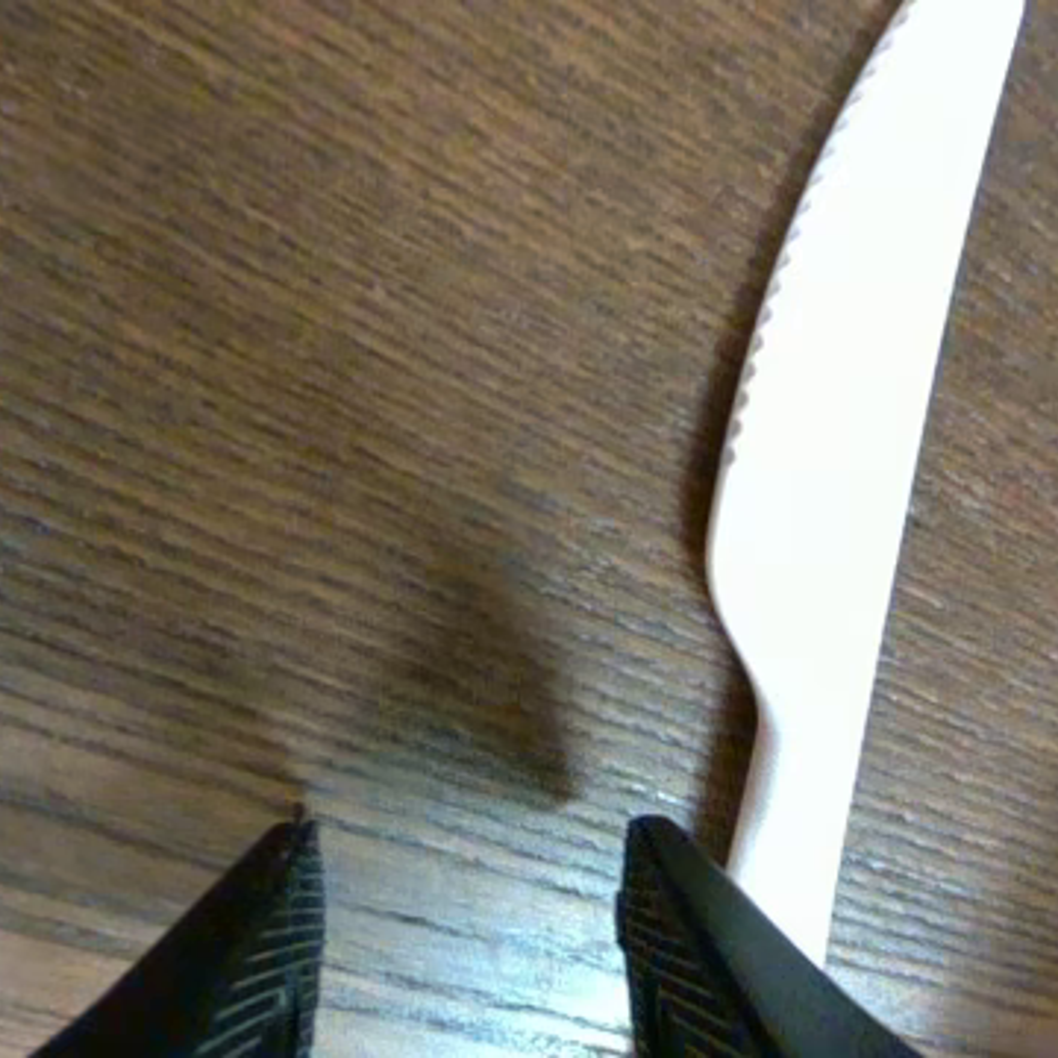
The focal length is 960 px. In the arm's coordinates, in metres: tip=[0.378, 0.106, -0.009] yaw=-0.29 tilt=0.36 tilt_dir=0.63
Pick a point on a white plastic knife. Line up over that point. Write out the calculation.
White plastic knife: at (856, 310)
Going straight down, the gripper lands at: (452, 837)
Error right in the image: about 0.043 m
Error up in the image: about 0.056 m
Image right, in the arm's axes = (cos(yaw), sin(yaw)) = (cos(-0.29), sin(-0.29)) = (0.958, -0.286)
Image up, in the arm's axes = (-sin(yaw), cos(yaw)) = (0.286, 0.958)
Move = error right * image right + error up * image up = 0.043 * (0.958, -0.286) + 0.056 * (0.286, 0.958) = (0.057, 0.041) m
Goal = tip + move = (0.378, 0.106) + (0.057, 0.041) = (0.435, 0.147) m
Length of the move = sqrt(0.057^2 + 0.041^2) = 0.070 m
Lined up to begin with (within 0.02 m)? 0.070 >= 0.02, so no
